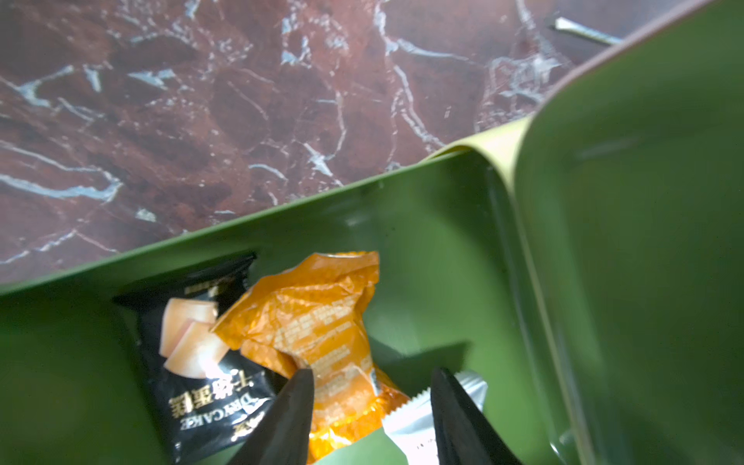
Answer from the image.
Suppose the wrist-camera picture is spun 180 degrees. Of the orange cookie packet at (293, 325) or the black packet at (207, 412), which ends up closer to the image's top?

The black packet.

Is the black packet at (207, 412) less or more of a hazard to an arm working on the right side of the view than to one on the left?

Less.

